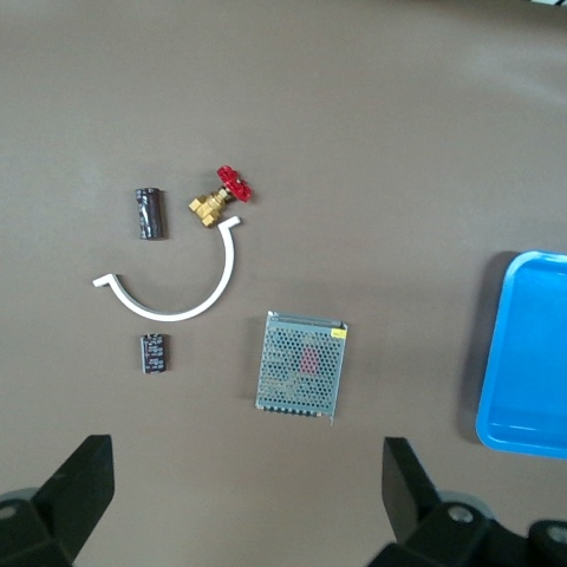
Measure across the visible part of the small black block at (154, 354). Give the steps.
Actual span ≈ 5.0 cm
Edge pixels: (154, 333), (154, 372)
Apparent span = 372 - 333 = 39 px
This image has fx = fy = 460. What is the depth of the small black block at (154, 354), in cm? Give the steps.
Distance from the camera = focal length × actual span / apparent span = 460 × 5.0 / 39 = 59.0 cm
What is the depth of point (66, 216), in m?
0.583
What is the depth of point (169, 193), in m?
0.583
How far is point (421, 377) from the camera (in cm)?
61.4
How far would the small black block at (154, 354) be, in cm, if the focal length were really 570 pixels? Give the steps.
Distance from the camera = focal length × actual span / apparent span = 570 × 5.0 / 39 = 73.1 cm
